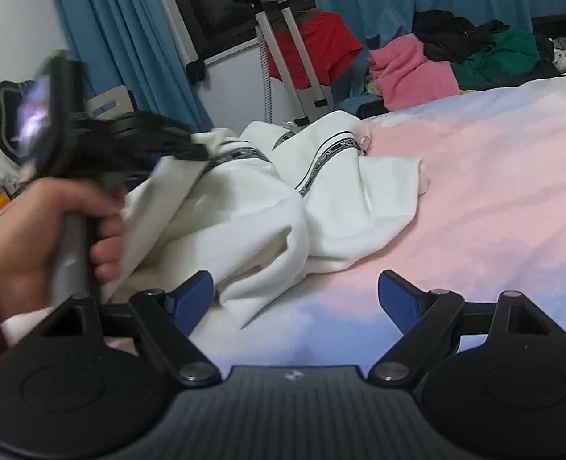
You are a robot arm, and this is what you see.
Depth-wise, the point at column 74, row 25 exceeds the point at column 331, row 299 by 129.6 cm.
The pink bed seen at column 513, row 187 lies at roughly 25.8 cm from the camera.
The distance between the lens and the point at column 323, row 63 is 117.8 cm.
The distance from the camera to the point at column 161, row 26 comes out to 148.6 cm.
Looking through the camera, the point at column 490, row 143 is about 32.7 cm away.
The point at column 438, row 101 appears at a camera distance of 46.3 cm.
Measured from the camera, the point at column 544, row 119 is 31.4 cm away.
